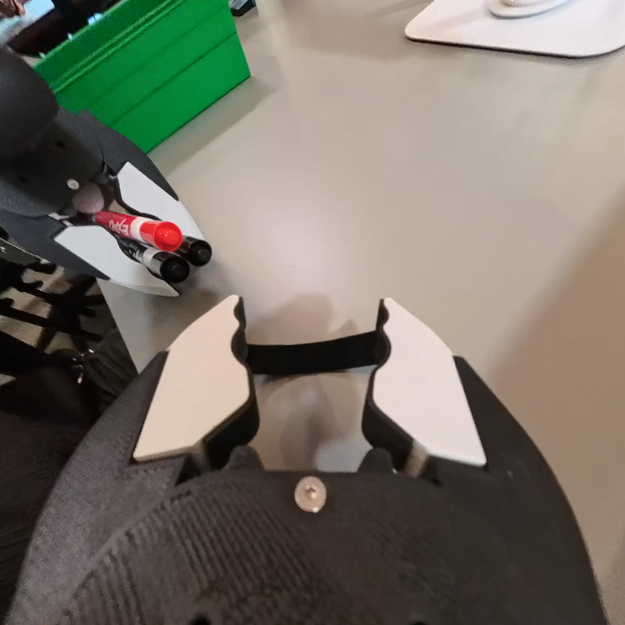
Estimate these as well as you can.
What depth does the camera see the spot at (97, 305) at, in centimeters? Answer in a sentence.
The distance from the camera to the spot at (97, 305) is 136.6 cm.
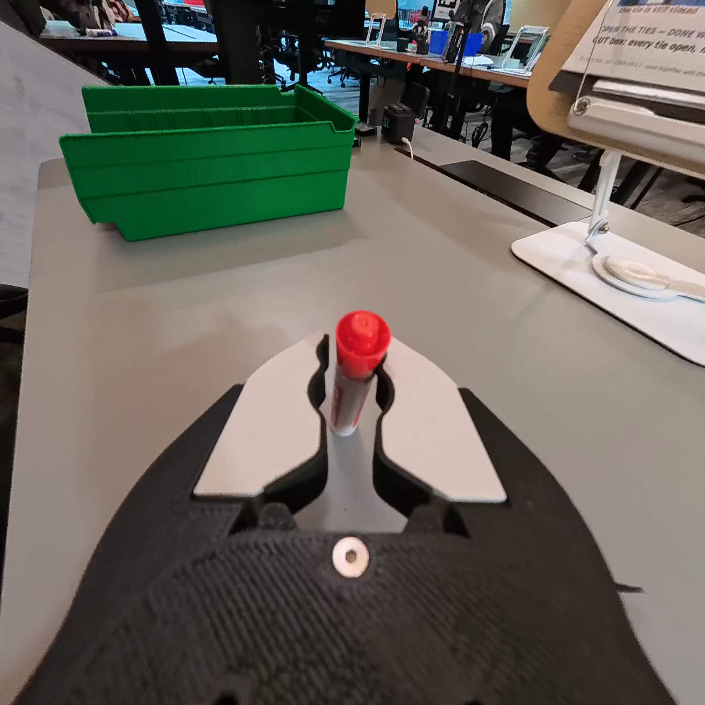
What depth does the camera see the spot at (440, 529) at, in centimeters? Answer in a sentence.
The distance from the camera to the spot at (440, 529) is 5.8 cm.
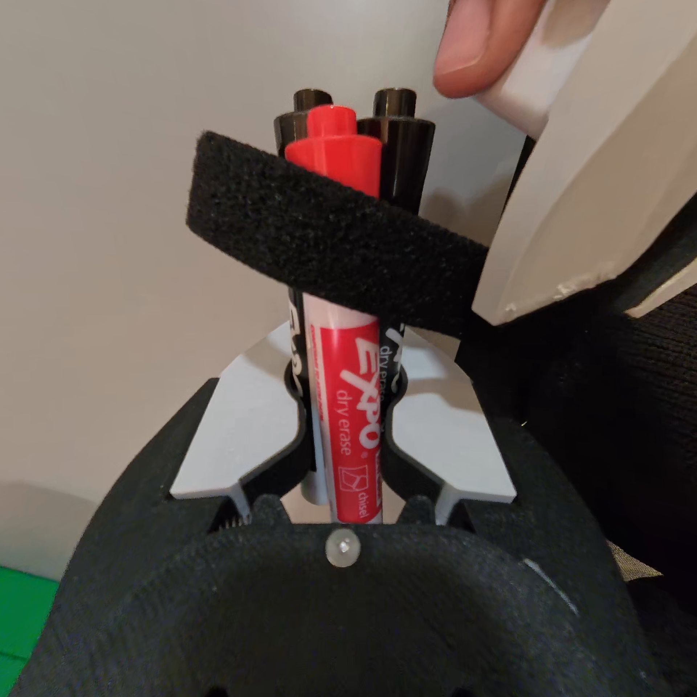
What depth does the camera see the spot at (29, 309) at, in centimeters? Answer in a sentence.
The distance from the camera to the spot at (29, 309) is 19.6 cm.
